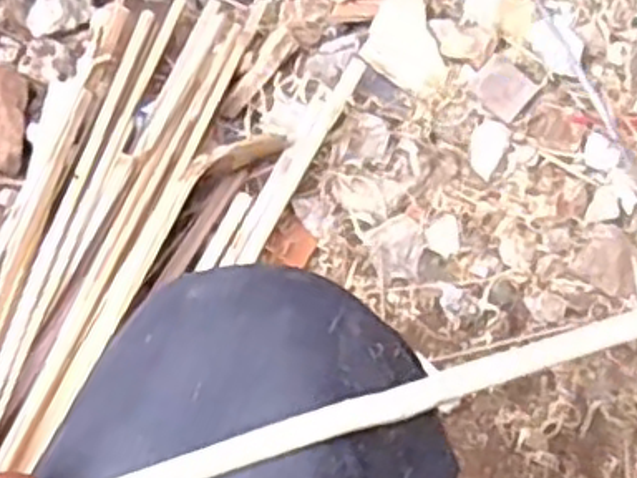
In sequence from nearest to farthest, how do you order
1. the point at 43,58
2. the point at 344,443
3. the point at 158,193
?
1. the point at 344,443
2. the point at 158,193
3. the point at 43,58

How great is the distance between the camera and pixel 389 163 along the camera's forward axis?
0.888 meters

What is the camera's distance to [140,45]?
3.009ft

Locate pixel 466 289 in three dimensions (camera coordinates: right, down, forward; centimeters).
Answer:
(13.2, 4.4, 84.8)

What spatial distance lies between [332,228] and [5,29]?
1.284ft

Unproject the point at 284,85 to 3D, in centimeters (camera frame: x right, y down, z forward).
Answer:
(-3.1, -14.4, 90.5)

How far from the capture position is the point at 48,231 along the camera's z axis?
2.730ft

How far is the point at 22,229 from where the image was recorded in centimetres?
83.8

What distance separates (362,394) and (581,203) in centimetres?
50.7

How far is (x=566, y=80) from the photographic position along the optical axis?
0.885 meters

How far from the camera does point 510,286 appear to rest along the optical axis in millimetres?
844

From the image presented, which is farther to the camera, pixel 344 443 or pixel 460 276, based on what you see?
pixel 460 276

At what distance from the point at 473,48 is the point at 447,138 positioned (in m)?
0.091

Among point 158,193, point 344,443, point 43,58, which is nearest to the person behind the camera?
point 344,443

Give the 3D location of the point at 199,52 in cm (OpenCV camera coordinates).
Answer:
(-10.7, -17.2, 89.0)

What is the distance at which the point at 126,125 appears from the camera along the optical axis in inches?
34.77

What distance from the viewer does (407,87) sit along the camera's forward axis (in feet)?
2.923

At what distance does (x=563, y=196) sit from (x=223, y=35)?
1.160ft

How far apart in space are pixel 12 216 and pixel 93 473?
495mm

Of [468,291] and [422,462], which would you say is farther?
[468,291]

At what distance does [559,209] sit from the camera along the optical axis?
86.2 centimetres

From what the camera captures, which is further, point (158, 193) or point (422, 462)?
point (158, 193)

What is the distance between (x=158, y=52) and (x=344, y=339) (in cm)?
55.9
